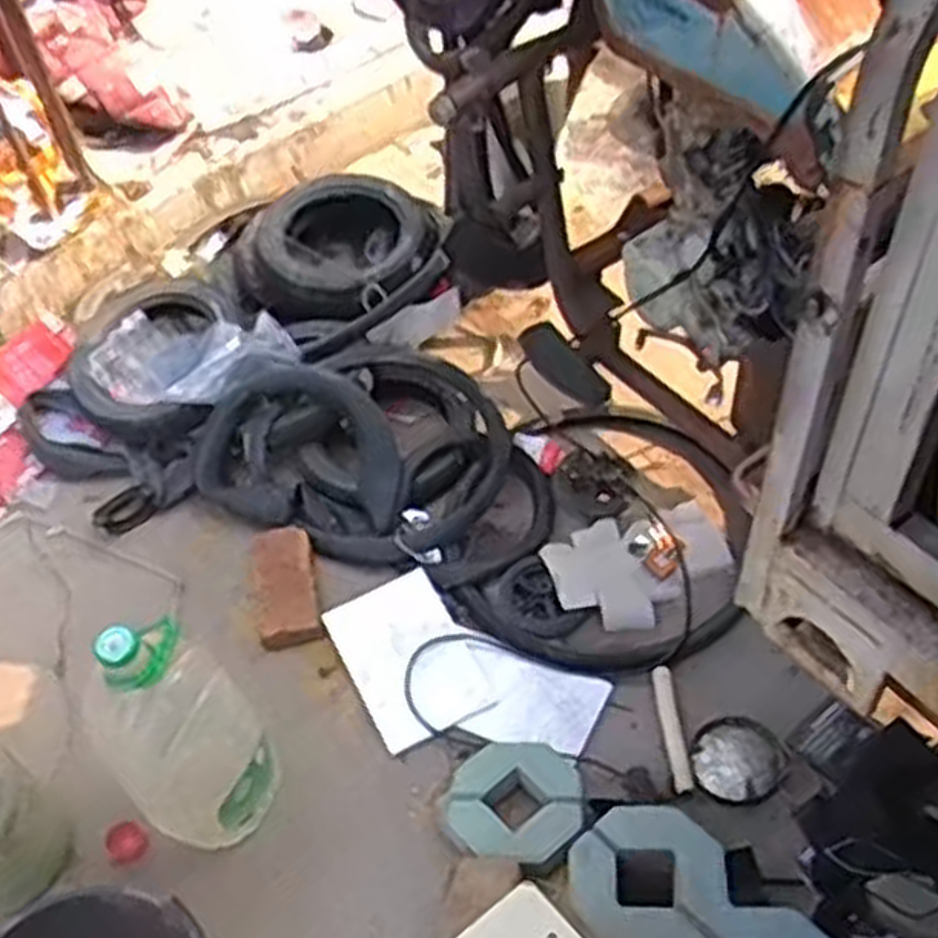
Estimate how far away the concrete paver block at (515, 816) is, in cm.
173.7
